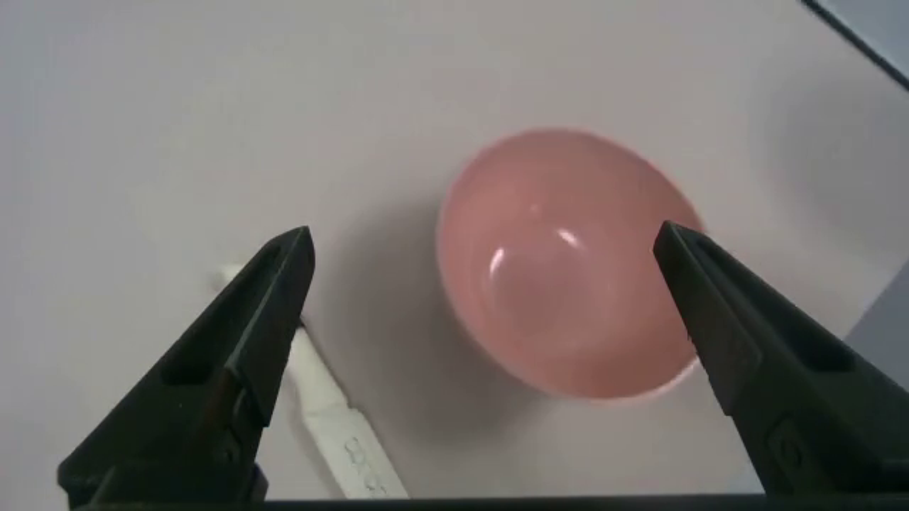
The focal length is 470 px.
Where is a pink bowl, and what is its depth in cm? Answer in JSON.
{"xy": [570, 263], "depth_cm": 29.6}
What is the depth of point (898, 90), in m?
0.465
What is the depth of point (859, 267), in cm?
35.4
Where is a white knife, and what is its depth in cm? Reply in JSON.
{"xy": [334, 435], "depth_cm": 23.0}
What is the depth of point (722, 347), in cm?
9.5
